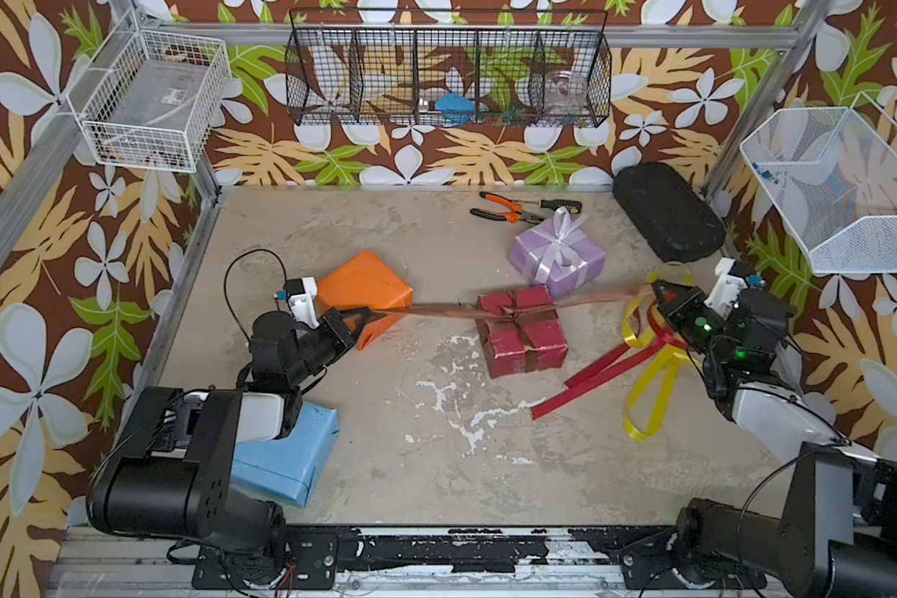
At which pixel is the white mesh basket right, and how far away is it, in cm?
(860, 197), 82.6 cm
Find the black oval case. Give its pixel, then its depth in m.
(682, 225), 1.089 m
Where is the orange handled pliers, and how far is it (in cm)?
(517, 214), 116.0 cm
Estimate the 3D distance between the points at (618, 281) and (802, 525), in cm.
65.8
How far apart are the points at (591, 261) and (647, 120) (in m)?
0.36
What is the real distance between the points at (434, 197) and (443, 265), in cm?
19.9
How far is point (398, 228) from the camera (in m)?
1.16
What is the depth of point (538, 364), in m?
0.90
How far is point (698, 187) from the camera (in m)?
1.27
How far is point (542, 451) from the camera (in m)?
0.86
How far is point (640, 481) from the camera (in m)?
0.83
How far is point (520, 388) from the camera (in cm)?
92.7
